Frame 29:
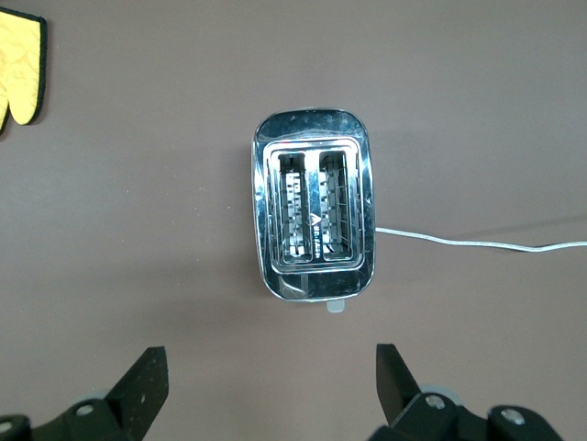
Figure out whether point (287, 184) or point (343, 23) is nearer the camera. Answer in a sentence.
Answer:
The nearer one is point (287, 184).
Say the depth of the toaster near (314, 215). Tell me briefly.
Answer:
About 45.1cm from the camera.
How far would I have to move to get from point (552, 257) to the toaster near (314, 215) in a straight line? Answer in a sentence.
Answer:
The distance is about 48.7cm.
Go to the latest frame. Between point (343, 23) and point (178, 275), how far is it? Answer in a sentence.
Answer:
It's about 52.9cm.
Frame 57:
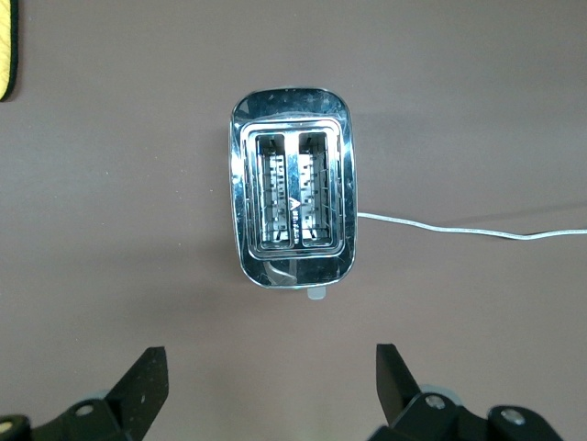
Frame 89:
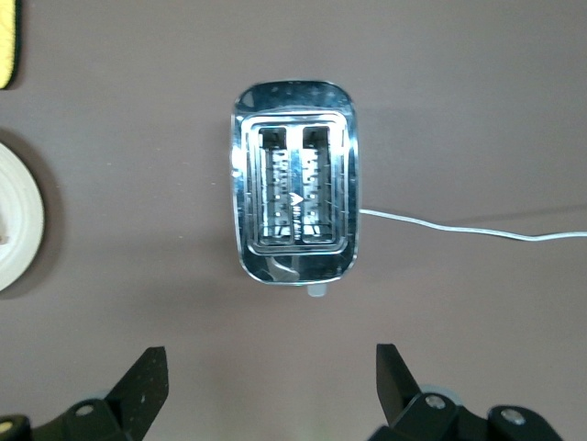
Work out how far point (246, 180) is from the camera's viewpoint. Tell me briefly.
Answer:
About 42.7cm.
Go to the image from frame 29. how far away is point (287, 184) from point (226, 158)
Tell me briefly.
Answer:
Best guess: 18.6cm.
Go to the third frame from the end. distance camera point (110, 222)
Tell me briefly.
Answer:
Close to 62.6cm.
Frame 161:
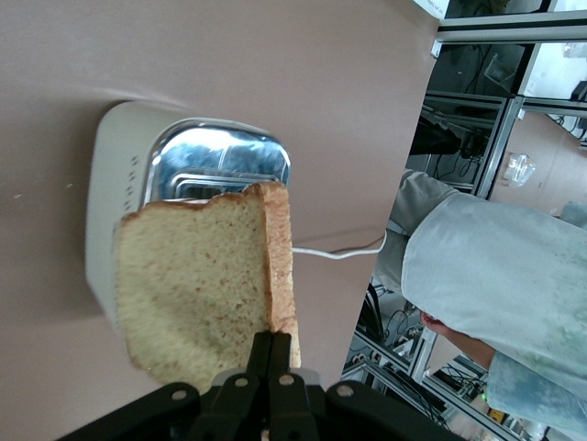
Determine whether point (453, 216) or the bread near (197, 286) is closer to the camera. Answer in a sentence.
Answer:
The bread near (197, 286) is closest.
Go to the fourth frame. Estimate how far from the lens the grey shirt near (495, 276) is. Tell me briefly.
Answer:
Estimated at 84.7cm.
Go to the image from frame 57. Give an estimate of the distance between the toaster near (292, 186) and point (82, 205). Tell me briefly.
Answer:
40.3cm or so.
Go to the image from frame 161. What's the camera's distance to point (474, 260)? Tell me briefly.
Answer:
89.1cm from the camera.
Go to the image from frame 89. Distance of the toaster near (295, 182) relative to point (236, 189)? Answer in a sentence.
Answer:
It's about 7.1cm.
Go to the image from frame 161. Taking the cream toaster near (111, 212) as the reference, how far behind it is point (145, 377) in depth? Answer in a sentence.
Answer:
Point (145, 377) sits 21.4cm further back.
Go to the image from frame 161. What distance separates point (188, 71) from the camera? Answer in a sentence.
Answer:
That's 43.8cm.
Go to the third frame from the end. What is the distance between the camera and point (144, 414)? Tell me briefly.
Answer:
Looks like 12.9cm.
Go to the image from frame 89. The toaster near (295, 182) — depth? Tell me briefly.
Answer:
42.7cm or so.
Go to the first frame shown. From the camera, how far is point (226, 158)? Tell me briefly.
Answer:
62.2cm.
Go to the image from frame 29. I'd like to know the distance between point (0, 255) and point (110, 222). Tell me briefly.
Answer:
Around 20.5cm, point to point.
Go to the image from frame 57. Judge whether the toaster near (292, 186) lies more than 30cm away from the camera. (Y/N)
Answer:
Y.
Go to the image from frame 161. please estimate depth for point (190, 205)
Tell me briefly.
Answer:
Close to 18.1cm.
